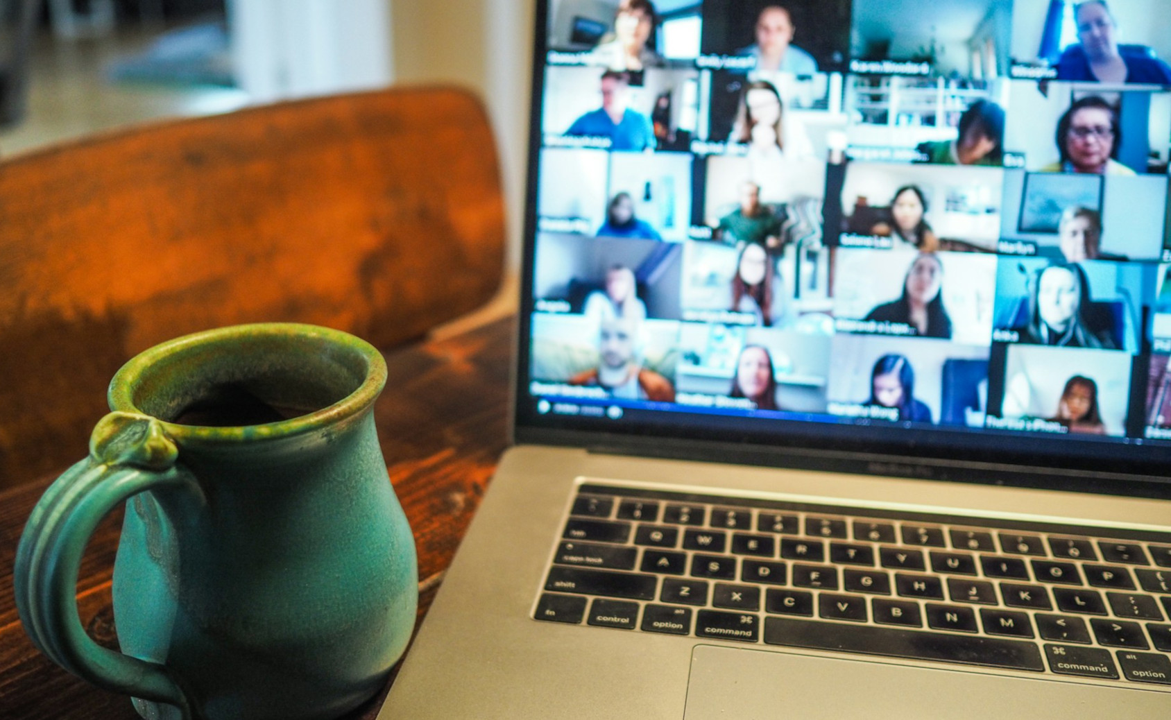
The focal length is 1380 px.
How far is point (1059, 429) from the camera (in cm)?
54.7
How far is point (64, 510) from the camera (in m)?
0.378
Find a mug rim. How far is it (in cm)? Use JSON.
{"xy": [265, 430], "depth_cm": 39.6}
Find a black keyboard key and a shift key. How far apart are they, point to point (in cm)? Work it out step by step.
Black keyboard key: at (905, 643), depth ≈ 46.5 cm
Shift key: at (602, 583), depth ≈ 49.5 cm
Difference across the image ≈ 10.3 cm
Depth difference = 49.5 − 46.5 = 3.0 cm
Total distance = √(difference across the image² + depth difference²) = √(10.3² + 3.0²) = 10.7 cm
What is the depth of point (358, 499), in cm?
42.7
